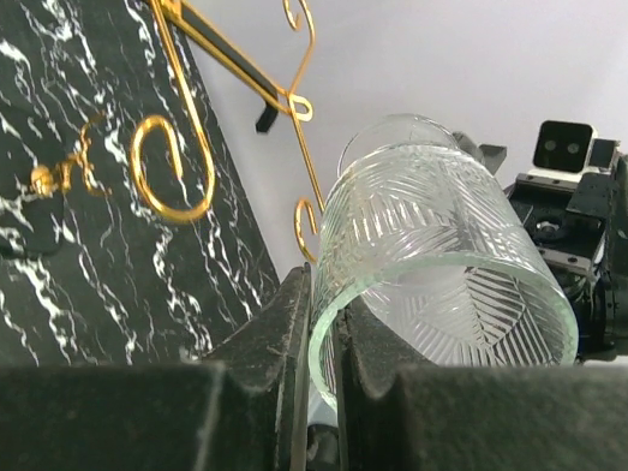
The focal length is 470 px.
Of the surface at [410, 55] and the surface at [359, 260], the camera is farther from the surface at [410, 55].
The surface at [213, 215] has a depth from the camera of 70 centimeters.
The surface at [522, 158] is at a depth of 66 centimeters.
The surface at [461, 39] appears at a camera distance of 64 centimeters.
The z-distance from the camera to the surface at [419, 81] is 68 centimeters.
